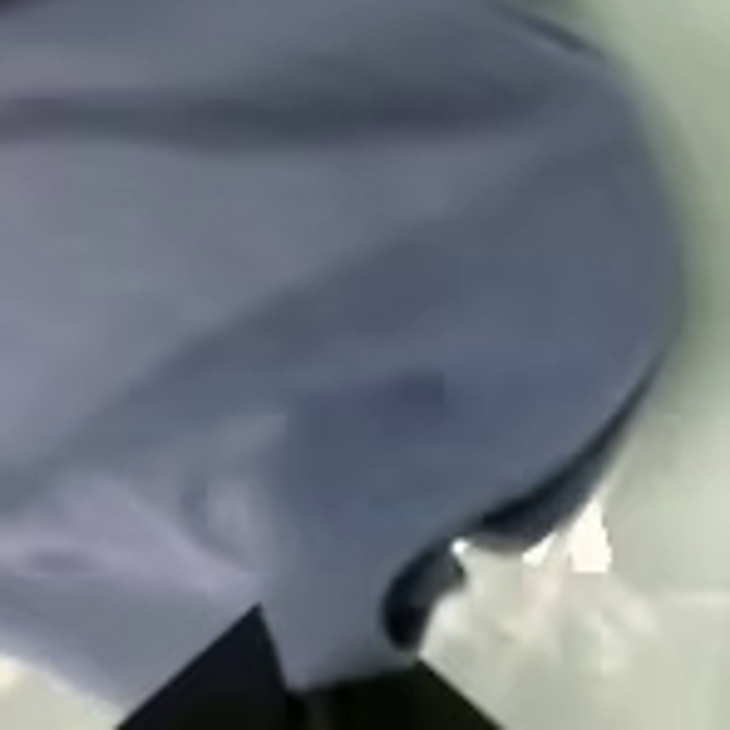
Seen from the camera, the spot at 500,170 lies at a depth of 6.5 in.
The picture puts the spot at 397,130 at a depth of 6.7 in.
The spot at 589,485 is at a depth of 7.3 in.
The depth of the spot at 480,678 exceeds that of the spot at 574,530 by 1.2 in.
